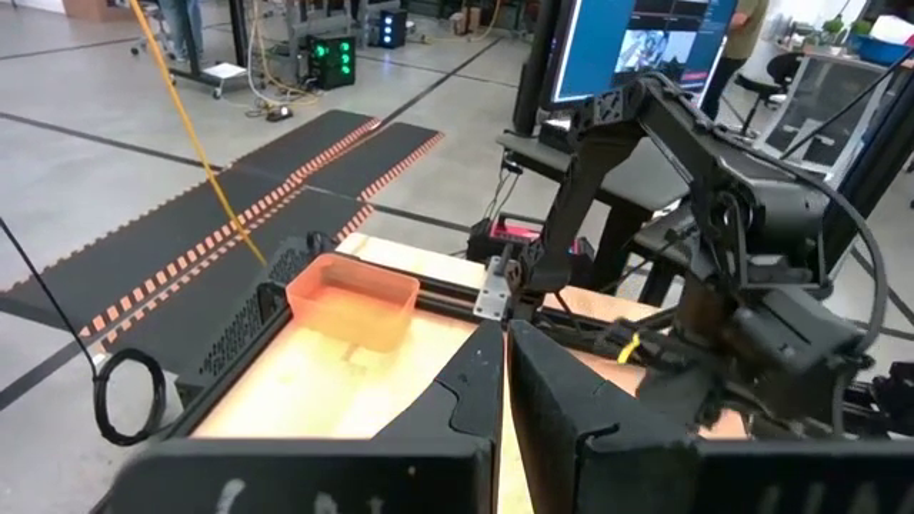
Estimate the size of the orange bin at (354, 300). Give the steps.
True span ≈ 19.7 cm
Edges: (291, 281), (409, 319)
Span in the image = √((409 − 291)² + (319 − 281)²) = 124 px
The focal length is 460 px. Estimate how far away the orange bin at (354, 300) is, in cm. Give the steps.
Depth = focal length × true span / span in the image = 460 × 19.7 / 124 = 73.1 cm
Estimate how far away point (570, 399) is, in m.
0.07
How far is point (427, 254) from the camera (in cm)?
94.7
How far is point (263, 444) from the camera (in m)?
0.03
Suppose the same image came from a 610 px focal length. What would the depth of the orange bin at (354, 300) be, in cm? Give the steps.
Depth = focal length × true span / span in the image = 610 × 19.7 / 124 = 96.9 cm
